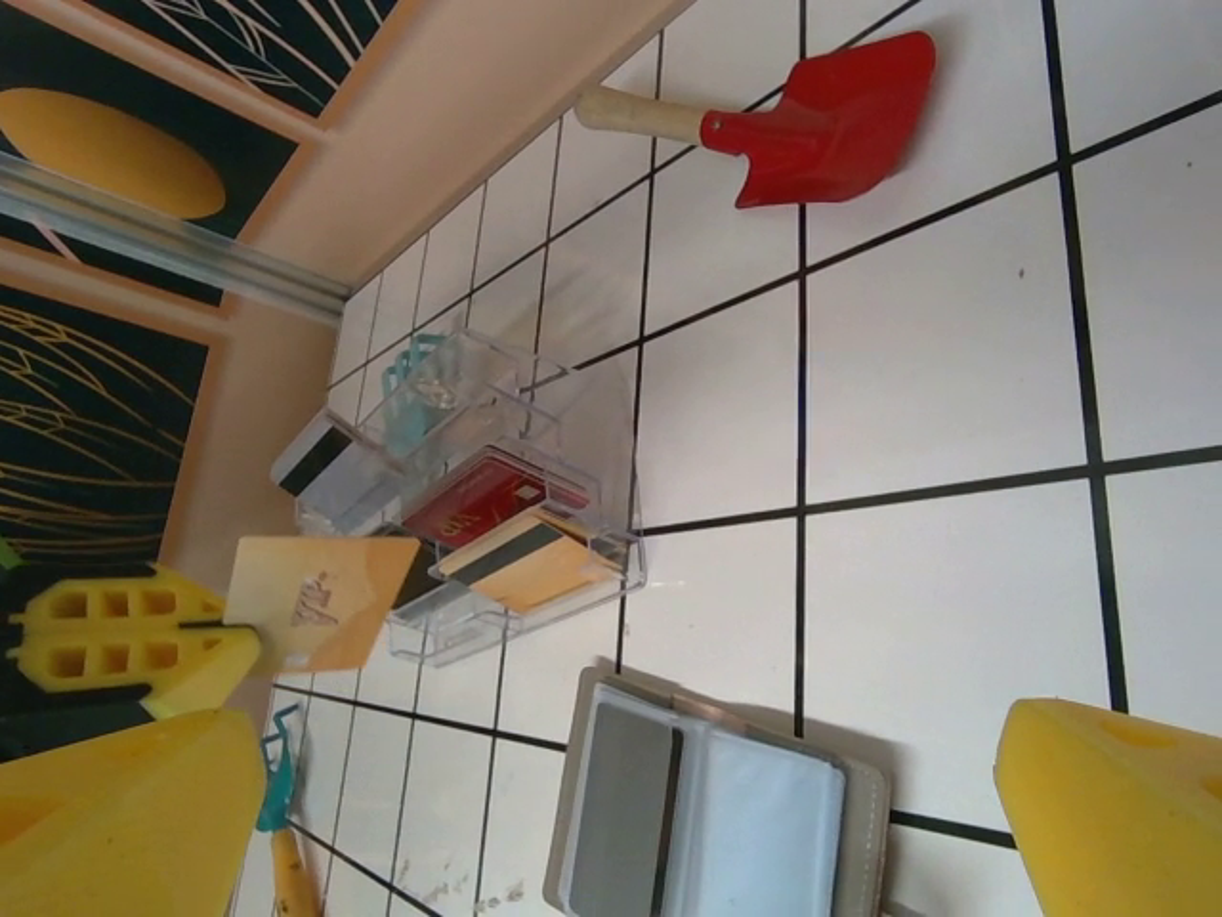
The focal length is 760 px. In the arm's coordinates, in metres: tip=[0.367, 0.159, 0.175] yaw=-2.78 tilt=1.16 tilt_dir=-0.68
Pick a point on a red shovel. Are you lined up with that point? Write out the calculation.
Red shovel: pixel (823, 123)
Going straight down, the gripper lands at: (1121, 778)
Offset right in the picture: about -0.034 m
Offset up in the picture: about 0.250 m
Picture right, in the arm's axes = (cos(yaw), sin(yaw)) = (cos(-2.78), sin(-2.78)) = (-0.935, -0.354)
Picture up, in the arm's axes = (-sin(yaw), cos(yaw)) = (0.354, -0.935)
Move = offset right * picture right + offset up * picture up = -0.034 * (-0.935, -0.354) + 0.250 * (0.354, -0.935) = (0.120, -0.222) m
Goal = tip + move = (0.367, 0.159) + (0.120, -0.222) = (0.487, -0.063) m
Distance to move = sqrt(0.120^2 + (-0.222)^2) = 0.252 m
Lined up (within 0.02 m)? 0.252 >= 0.02, so no
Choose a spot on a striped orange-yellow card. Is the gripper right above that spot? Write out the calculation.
Striped orange-yellow card: pixel (527, 560)
Going straight down, the gripper lands at: (1121, 778)
Offset right in the picture: about -0.212 m
Offset up in the picture: about 0.107 m
Picture right, in the arm's axes = (cos(yaw), sin(yaw)) = (cos(-2.78), sin(-2.78)) = (-0.935, -0.354)
Picture up, in the arm's axes = (-sin(yaw), cos(yaw)) = (0.354, -0.935)
Move = offset right * picture right + offset up * picture up = -0.212 * (-0.935, -0.354) + 0.107 * (0.354, -0.935) = (0.236, -0.025) m
Goal = tip + move = (0.367, 0.159) + (0.236, -0.025) = (0.603, 0.134) m
Distance to move = sqrt(0.236^2 + (-0.025)^2) = 0.237 m
Lined up (within 0.02 m)? 0.237 >= 0.02, so no
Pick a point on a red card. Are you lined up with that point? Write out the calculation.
Red card: pixel (478, 503)
Going straight down, the gripper lands at: (1121, 778)
Offset right in the picture: about -0.211 m
Offset up in the picture: about 0.128 m
Picture right, in the arm's axes = (cos(yaw), sin(yaw)) = (cos(-2.78), sin(-2.78)) = (-0.935, -0.354)
Picture up, in the arm's axes = (-sin(yaw), cos(yaw)) = (0.354, -0.935)
Move = offset right * picture right + offset up * picture up = -0.211 * (-0.935, -0.354) + 0.128 * (0.354, -0.935) = (0.243, -0.045) m
Goal = tip + move = (0.367, 0.159) + (0.243, -0.045) = (0.610, 0.114) m
Distance to move = sqrt(0.243^2 + (-0.045)^2) = 0.247 m
Lined up (within 0.02 m)? 0.247 >= 0.02, so no
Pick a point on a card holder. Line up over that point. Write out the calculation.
Card holder: pixel (707, 810)
Going straight down, the gripper lands at: (1121, 778)
Offset right in the picture: about -0.133 m
Offset up in the picture: about -0.003 m
Picture right, in the arm's axes = (cos(yaw), sin(yaw)) = (cos(-2.78), sin(-2.78)) = (-0.935, -0.354)
Picture up, in the arm's axes = (-sin(yaw), cos(yaw)) = (0.354, -0.935)
Move = offset right * picture right + offset up * picture up = -0.133 * (-0.935, -0.354) + (-0.003) * (0.354, -0.935) = (0.123, 0.050) m
Goal = tip + move = (0.367, 0.159) + (0.123, 0.050) = (0.490, 0.209) m
Distance to move = sqrt(0.123^2 + 0.050^2) = 0.133 m
Lined up already (within 0.02 m)? 0.133 >= 0.02, so no
